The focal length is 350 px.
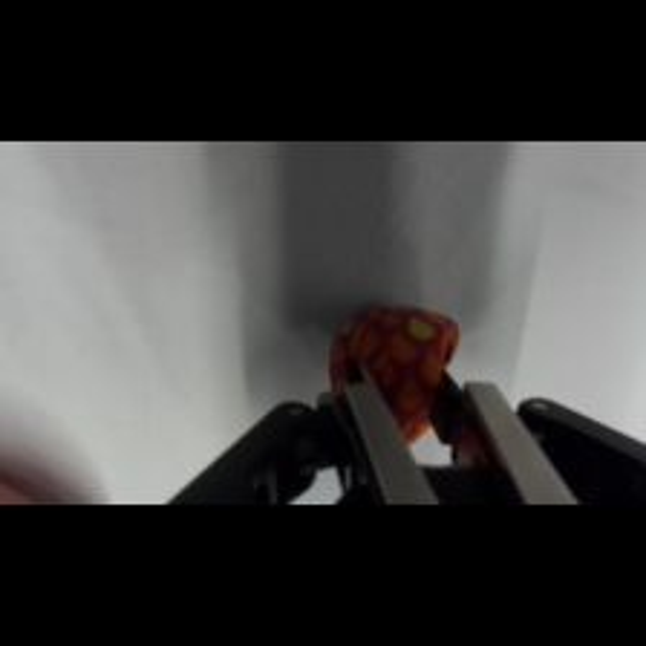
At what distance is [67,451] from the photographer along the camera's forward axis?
0.177 m

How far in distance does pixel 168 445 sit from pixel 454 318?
15.8 centimetres

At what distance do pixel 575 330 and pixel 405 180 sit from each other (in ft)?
0.376

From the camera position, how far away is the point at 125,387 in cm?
17.0

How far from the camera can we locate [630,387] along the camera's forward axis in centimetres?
18.6

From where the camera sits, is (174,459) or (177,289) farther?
(174,459)

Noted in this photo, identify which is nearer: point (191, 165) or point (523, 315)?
point (191, 165)

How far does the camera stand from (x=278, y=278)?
0.159 metres

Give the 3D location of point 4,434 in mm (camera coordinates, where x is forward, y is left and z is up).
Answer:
(173, 159, -53)

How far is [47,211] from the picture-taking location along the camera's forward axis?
146 mm

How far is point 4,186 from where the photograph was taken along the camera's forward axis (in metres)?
0.142

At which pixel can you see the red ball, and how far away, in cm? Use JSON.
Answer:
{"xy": [396, 364], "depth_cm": 12.6}

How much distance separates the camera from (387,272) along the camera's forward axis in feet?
0.529

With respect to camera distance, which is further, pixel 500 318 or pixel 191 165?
pixel 500 318

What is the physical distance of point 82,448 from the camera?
0.583 ft

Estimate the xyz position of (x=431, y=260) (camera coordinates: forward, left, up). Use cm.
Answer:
(16.1, -4.9, 3.1)

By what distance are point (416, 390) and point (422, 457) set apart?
3.26 inches

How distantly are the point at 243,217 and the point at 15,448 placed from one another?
0.164 m
